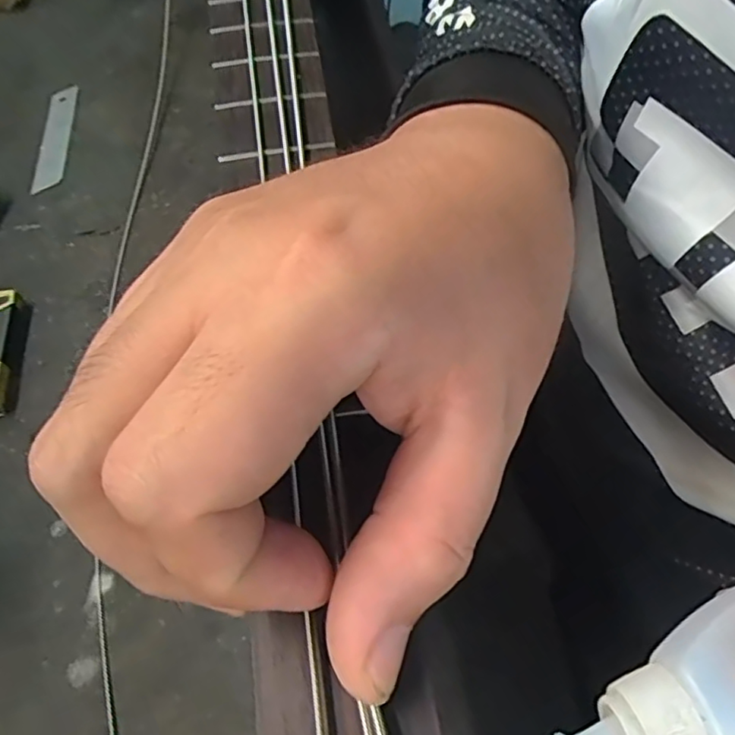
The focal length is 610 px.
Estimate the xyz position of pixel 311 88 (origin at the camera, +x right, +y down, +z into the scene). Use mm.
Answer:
(-24, -121, 264)

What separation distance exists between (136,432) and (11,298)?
0.26 meters

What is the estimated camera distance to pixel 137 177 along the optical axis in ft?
1.23

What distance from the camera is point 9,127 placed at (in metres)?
0.40

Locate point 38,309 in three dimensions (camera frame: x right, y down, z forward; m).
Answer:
(-0.177, -0.031, 0.327)

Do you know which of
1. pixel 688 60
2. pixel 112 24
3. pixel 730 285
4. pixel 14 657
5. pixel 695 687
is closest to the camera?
pixel 695 687

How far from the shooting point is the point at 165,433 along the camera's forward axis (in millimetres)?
100

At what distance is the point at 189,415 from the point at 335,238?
4.1 centimetres

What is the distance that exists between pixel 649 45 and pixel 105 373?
0.637 feet

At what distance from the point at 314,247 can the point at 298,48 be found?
8.54 inches

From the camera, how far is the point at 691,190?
21.3 cm

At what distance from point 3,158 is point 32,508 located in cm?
25.7

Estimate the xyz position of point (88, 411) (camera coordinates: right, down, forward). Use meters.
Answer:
(-0.052, 0.008, 0.114)

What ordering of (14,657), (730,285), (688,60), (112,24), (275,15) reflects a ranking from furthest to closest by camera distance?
(112,24)
(275,15)
(14,657)
(730,285)
(688,60)

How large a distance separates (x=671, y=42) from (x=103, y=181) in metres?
0.32

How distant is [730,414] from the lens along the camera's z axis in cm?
24.0

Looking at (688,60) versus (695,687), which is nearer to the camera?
(695,687)

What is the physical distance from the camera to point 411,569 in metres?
0.12

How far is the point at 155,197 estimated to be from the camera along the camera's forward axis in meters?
0.37

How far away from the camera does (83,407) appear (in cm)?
11.4

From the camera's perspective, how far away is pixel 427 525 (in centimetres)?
12.5

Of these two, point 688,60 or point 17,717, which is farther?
point 17,717
